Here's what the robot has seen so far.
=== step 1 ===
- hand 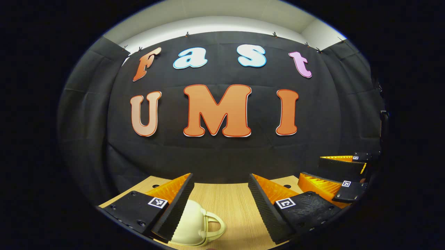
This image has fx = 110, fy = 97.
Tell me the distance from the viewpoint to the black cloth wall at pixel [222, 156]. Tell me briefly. 64.0 cm from the camera.
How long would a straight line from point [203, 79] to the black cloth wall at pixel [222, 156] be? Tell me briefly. Estimated: 52.8 cm.
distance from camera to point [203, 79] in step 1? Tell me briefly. Roughly 59.4 cm from the viewpoint.
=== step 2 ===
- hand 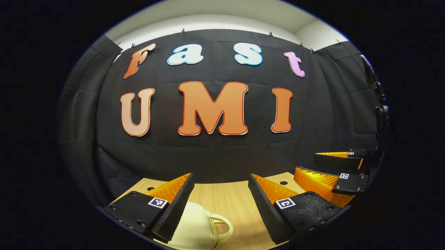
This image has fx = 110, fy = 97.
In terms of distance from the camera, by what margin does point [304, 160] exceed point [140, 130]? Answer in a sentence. That's about 14.1 cm.
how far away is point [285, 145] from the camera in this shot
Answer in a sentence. The camera is 65.0 cm from point [285, 145].
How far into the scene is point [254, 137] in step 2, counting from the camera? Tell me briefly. Roughly 61.8 cm from the viewpoint.
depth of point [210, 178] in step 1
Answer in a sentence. It's about 66.1 cm away.
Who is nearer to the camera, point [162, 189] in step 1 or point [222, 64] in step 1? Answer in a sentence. It's point [162, 189] in step 1.
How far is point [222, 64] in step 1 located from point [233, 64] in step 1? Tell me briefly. Straight line: 6.6 cm.
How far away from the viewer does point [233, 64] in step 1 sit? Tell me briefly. Close to 58.3 cm.
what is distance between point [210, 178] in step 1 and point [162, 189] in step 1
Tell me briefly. About 65.5 cm, straight-line.
